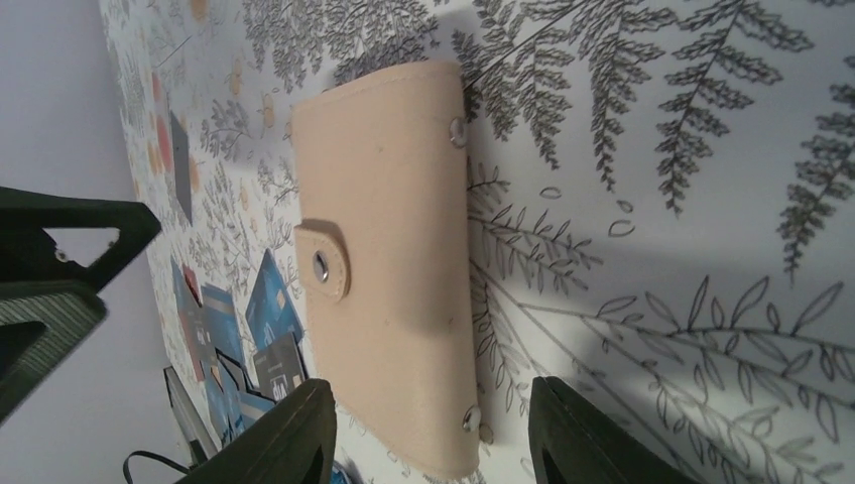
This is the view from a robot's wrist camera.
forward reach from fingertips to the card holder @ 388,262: 2.6 centimeters
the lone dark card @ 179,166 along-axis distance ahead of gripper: 28.5 centimeters
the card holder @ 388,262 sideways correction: Left: 1.3 centimeters
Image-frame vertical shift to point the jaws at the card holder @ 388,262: Up
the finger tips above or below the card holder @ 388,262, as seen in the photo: Below
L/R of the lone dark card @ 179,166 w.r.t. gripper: Left
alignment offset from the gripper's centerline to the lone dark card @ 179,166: Left: 22.4 centimeters, down: 2.5 centimeters
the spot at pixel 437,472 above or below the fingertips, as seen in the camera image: Below
